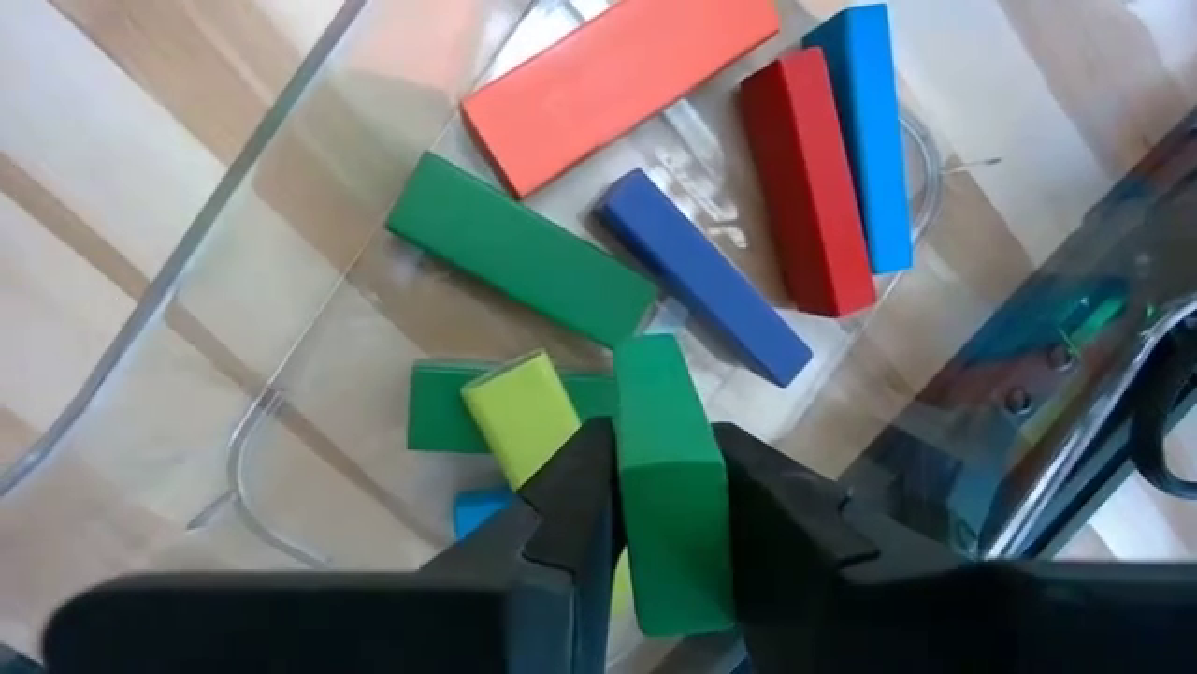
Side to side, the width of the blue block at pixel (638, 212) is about 1.7 centimetres.
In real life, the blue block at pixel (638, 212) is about 7.7 centimetres long.
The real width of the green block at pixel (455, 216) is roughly 2.3 centimetres.
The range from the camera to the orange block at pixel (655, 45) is 16.7 centimetres.
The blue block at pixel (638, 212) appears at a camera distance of 16.3 centimetres.
